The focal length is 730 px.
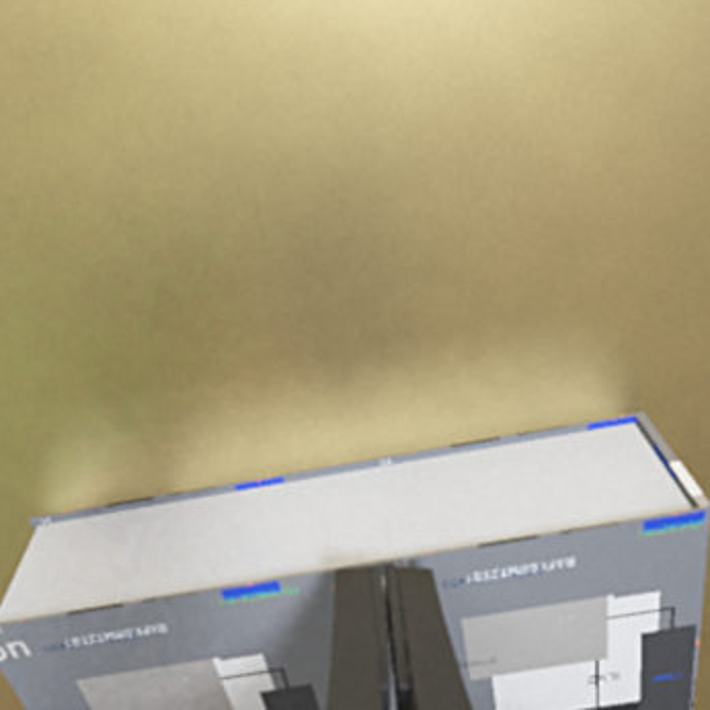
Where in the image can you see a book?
(234, 665)

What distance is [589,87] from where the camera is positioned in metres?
0.134

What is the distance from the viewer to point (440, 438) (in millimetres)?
170

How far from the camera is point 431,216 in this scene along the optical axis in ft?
0.472

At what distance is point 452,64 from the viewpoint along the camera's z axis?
131 mm

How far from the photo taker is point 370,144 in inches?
5.37

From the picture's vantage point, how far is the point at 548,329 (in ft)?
0.517

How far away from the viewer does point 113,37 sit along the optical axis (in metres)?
0.125
